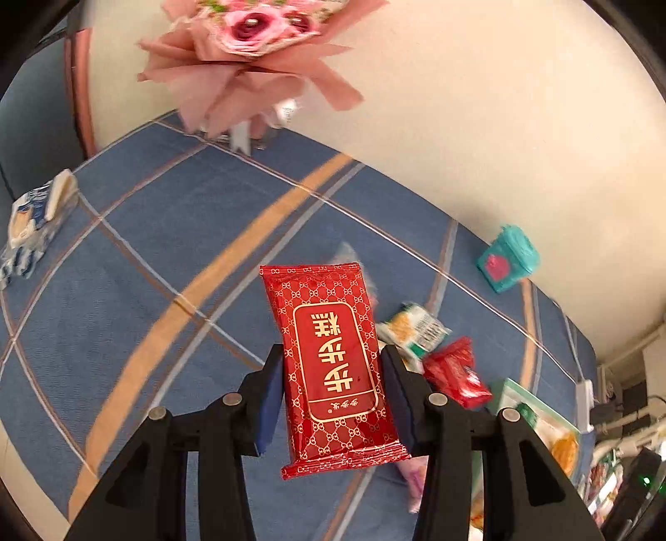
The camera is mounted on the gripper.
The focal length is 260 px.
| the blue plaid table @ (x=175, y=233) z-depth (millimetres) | 250 |
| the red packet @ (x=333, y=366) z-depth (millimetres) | 108 |
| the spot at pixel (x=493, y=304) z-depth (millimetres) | 337 |
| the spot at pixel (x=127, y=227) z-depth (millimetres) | 233 |
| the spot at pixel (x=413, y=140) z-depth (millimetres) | 355 |
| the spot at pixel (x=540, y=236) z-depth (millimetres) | 353 |
